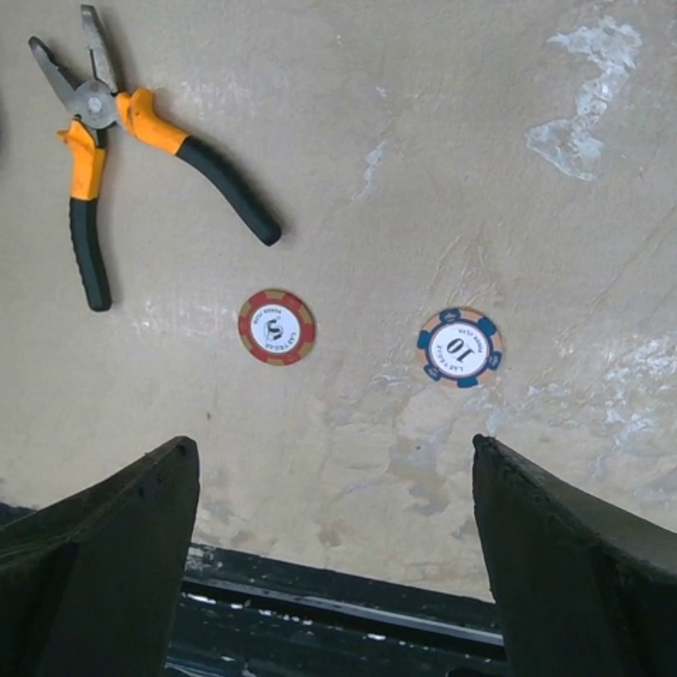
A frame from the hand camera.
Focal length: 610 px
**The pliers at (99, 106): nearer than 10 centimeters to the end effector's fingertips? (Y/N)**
N

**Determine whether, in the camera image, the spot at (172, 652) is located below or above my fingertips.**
below

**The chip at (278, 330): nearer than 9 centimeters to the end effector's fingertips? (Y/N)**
N

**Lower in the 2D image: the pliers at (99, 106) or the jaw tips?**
the jaw tips

